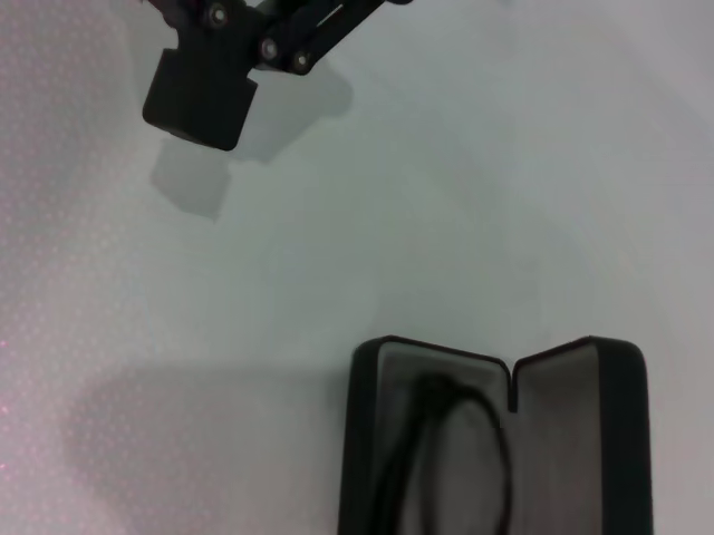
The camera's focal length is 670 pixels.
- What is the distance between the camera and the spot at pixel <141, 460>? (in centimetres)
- 19.9 centimetres
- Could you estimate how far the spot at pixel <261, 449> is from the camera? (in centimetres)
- 22.3 centimetres
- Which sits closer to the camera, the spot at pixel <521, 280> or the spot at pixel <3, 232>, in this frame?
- the spot at pixel <3, 232>
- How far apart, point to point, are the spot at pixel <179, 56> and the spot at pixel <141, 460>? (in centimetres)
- 11.5 centimetres
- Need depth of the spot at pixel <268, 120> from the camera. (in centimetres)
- 24.5 centimetres
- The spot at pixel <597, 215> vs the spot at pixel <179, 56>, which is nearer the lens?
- the spot at pixel <179, 56>
